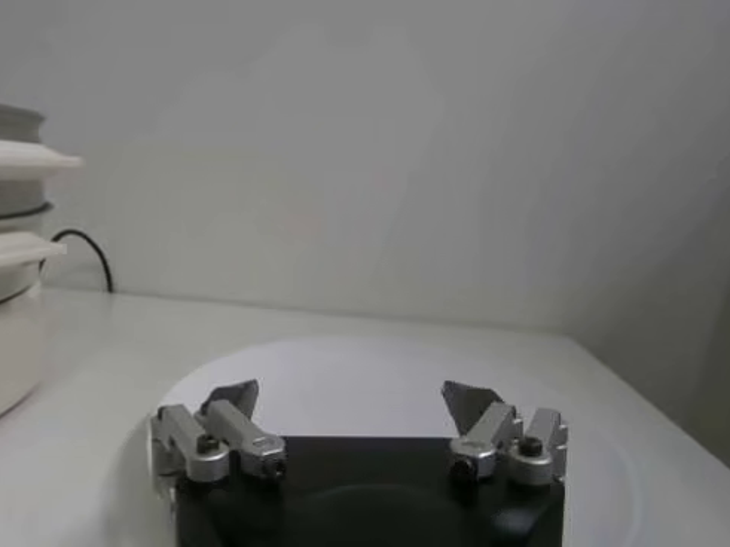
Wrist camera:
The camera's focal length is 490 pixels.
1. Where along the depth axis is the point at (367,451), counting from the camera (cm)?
16.0 centimeters
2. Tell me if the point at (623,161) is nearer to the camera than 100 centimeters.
Yep
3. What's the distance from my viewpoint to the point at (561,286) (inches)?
26.6 inches
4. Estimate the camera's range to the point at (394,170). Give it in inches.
24.9 inches
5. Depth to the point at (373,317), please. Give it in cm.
67.6 centimeters
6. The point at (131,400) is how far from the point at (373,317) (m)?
0.355 meters
